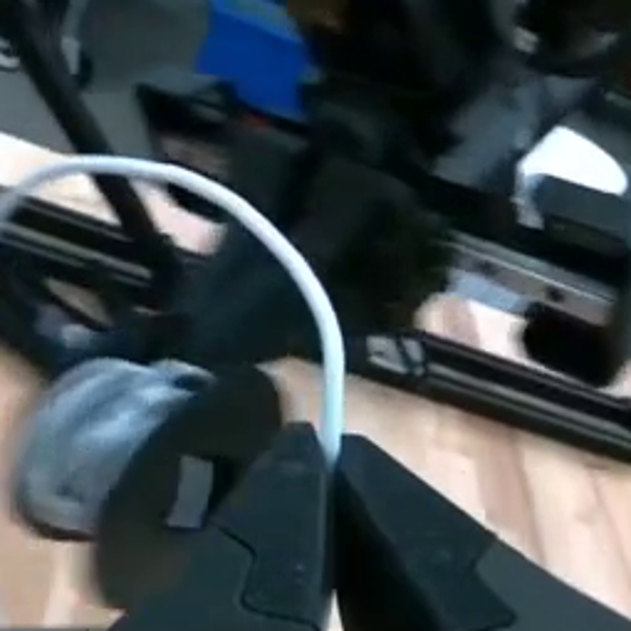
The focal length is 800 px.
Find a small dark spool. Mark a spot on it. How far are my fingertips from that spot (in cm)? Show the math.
Where the fingertips would meet: pixel (329, 462), depth ≈ 10.9 cm
Small dark spool: pixel (223, 429), depth ≈ 18.8 cm
Ahead = object depth - fingertip depth = 18.8 - 10.9 = 7.9 cm
Right of the fingertips ≈ -1.7 cm
Down from the fingertips ≈ 0.6 cm
Total distance = sqrt(ahead^2 + right^2 + down^2) = sqrt(7.9^2 + (-1.7)^2 + 0.6^2) = 8.1 cm
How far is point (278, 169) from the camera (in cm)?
23.5
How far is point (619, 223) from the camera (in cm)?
19.1
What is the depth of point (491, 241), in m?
0.223
